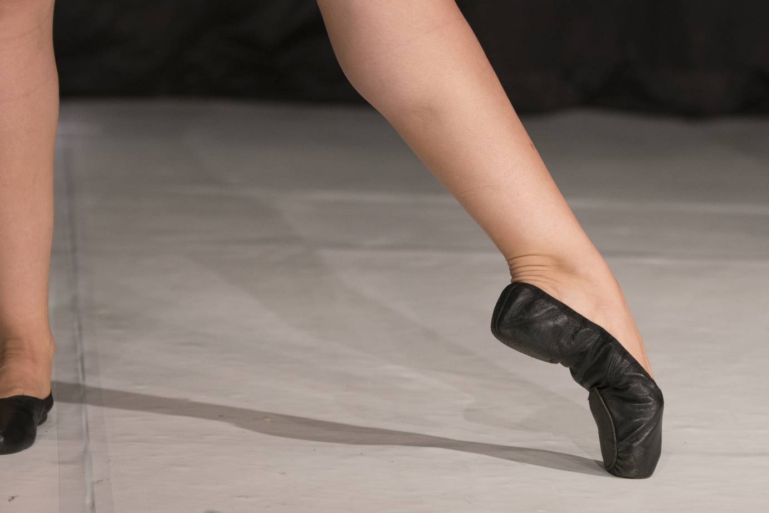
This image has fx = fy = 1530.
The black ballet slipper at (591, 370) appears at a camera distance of 1.4m.
